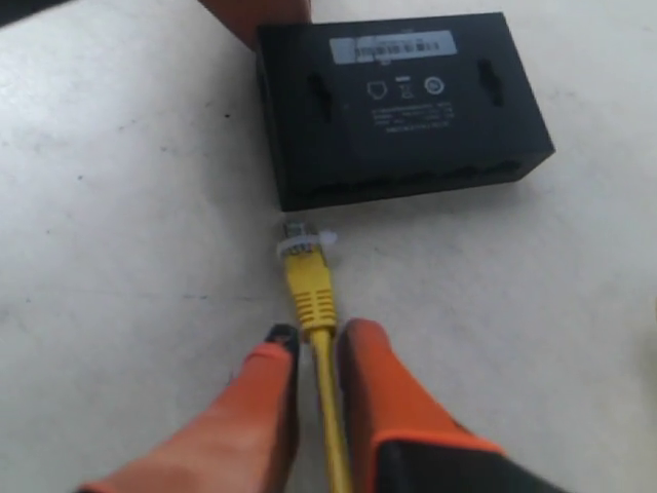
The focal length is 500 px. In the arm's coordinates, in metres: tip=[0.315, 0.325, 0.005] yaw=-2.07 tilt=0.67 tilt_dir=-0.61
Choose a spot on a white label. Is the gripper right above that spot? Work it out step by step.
White label: pixel (384, 48)
Going straight down, the gripper lands at: (322, 360)
Error right in the image ≈ 0.017 m
Error up in the image ≈ 0.094 m
Image right, in the arm's axes = (cos(yaw), sin(yaw)) = (cos(-2.07), sin(-2.07)) = (-0.479, -0.878)
Image up, in the arm's axes = (-sin(yaw), cos(yaw)) = (0.878, -0.479)
Move = error right × image right + error up × image up = 0.017 × (-0.479, -0.878) + 0.094 × (0.878, -0.479) = (0.074, -0.060) m
Target = tip + move = (0.315, 0.325) + (0.074, -0.060) = (0.389, 0.265) m
Distance to move = √(0.074² + (-0.060)²) = 0.095 m
Lined up (within 0.02 m)? 0.095 ≥ 0.02, so no
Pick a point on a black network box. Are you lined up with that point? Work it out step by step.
Black network box: pixel (409, 107)
Going straight down, the gripper lands at: (322, 360)
Error right in the image ≈ 0.025 m
Error up in the image ≈ 0.074 m
Image right, in the arm's axes = (cos(yaw), sin(yaw)) = (cos(-2.07), sin(-2.07)) = (-0.479, -0.878)
Image up, in the arm's axes = (-sin(yaw), cos(yaw)) = (0.878, -0.479)
Move = error right × image right + error up × image up = 0.025 × (-0.479, -0.878) + 0.074 × (0.878, -0.479) = (0.053, -0.057) m
Target = tip + move = (0.315, 0.325) + (0.053, -0.057) = (0.368, 0.268) m
Distance to move = √(0.053² + (-0.057)²) = 0.078 m
Lined up (within 0.02 m)? 0.078 ≥ 0.02, so no
